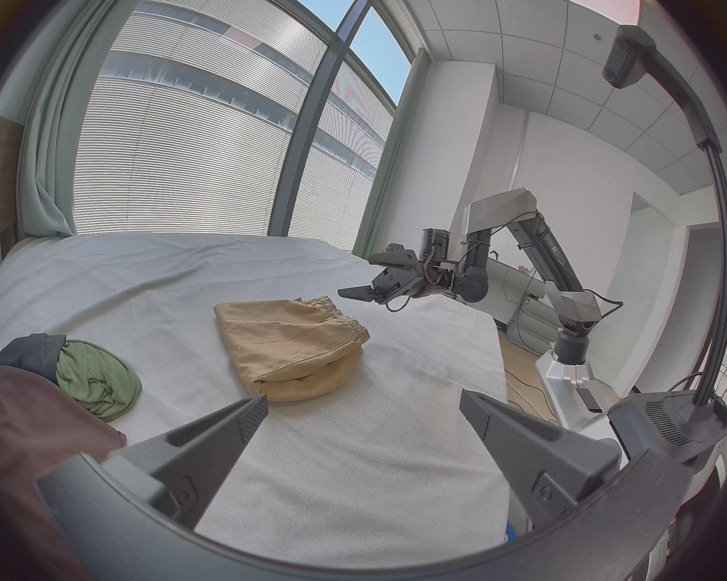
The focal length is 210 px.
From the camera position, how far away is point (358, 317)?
1.833 feet

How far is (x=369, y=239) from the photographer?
2.192 meters

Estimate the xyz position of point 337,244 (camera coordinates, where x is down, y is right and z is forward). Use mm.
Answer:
(-461, -257, 2023)

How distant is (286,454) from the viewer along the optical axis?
189 mm

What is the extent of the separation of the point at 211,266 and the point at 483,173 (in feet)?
9.702

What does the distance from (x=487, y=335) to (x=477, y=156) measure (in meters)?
2.034

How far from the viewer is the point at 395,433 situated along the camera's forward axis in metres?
0.262

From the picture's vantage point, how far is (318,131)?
1276mm

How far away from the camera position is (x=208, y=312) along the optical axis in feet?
1.194

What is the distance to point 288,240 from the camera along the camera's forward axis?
1300 mm

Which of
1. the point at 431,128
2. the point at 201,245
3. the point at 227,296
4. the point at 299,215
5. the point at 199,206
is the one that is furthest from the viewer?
the point at 431,128

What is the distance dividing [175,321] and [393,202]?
2.166m

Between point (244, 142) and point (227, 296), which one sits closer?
point (227, 296)

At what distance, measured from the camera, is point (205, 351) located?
0.899ft

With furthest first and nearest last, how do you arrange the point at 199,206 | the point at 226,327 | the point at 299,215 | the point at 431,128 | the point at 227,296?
the point at 431,128
the point at 299,215
the point at 199,206
the point at 227,296
the point at 226,327

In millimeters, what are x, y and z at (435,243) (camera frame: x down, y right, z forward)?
(-85, 130, 358)

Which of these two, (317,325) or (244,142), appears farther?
(244,142)

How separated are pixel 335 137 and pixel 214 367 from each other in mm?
1788

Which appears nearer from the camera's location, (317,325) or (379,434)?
(379,434)

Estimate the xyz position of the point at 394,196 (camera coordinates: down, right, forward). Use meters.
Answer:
(-1.012, 0.333, 2.080)

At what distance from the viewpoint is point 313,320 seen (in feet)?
1.349

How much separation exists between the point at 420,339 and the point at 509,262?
2.395 metres

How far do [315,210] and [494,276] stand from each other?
2.017m
